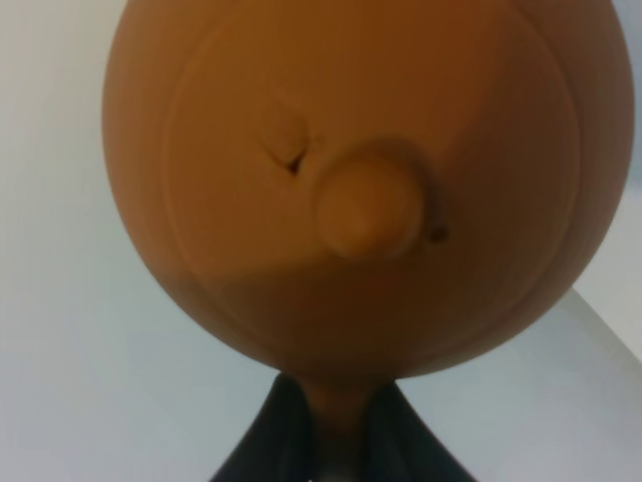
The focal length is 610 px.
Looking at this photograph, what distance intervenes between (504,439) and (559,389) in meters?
0.033

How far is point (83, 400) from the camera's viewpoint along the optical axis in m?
0.270

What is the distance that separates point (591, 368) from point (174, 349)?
0.557ft

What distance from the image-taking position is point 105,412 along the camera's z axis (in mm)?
272

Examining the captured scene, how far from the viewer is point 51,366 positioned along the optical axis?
265 millimetres

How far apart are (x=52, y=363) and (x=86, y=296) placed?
3.8 cm

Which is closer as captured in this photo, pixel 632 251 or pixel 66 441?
pixel 632 251

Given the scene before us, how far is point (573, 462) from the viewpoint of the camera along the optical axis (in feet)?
0.872

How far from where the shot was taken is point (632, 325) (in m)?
0.222

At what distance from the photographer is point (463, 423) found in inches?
10.24

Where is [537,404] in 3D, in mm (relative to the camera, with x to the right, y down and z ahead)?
(91, 69, 256)

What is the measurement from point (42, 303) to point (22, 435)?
2.78 inches

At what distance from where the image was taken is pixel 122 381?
26.5 centimetres

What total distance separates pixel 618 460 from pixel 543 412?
41 millimetres

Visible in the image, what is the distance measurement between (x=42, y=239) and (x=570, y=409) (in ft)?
0.736

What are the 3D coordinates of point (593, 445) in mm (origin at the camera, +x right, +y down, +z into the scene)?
(116, 88, 262)

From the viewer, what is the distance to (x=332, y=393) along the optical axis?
99 mm

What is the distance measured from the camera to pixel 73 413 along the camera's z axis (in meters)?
0.273

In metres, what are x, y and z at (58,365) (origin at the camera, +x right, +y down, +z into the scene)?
(-0.111, 0.054, 0.263)
